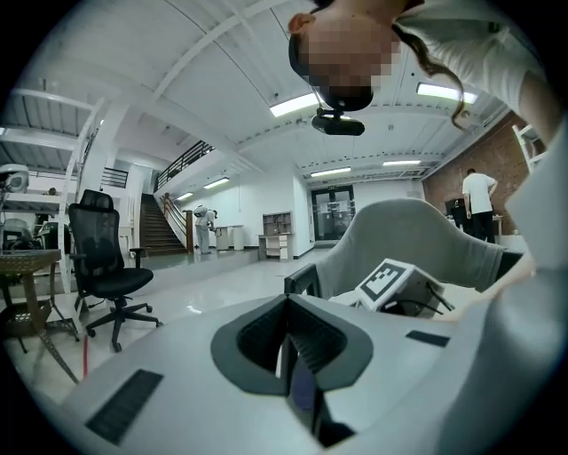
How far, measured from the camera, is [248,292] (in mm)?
1580

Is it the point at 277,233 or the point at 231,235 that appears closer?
the point at 277,233

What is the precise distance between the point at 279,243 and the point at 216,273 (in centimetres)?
175.5

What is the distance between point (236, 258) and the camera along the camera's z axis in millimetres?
2871

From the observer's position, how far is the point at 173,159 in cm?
471.4

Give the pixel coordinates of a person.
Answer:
(478, 203)

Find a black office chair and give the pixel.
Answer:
[101, 267]

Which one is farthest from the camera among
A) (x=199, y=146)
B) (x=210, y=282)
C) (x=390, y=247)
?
(x=199, y=146)

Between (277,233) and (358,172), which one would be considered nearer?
(277,233)

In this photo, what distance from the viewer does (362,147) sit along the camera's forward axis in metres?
3.020

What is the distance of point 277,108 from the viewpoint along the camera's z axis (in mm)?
1502

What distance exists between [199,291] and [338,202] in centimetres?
520.5

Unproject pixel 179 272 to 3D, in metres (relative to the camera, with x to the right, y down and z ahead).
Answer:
(-1.642, 0.682, 1.717)

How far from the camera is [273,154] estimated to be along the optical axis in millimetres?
3383

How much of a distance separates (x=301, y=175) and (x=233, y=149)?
249.0 cm

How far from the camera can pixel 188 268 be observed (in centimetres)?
186.5

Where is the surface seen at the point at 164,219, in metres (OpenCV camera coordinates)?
(-4.603, -0.367, 4.094)

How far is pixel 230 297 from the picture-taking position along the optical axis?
1.436 meters

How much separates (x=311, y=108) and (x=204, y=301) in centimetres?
332.0
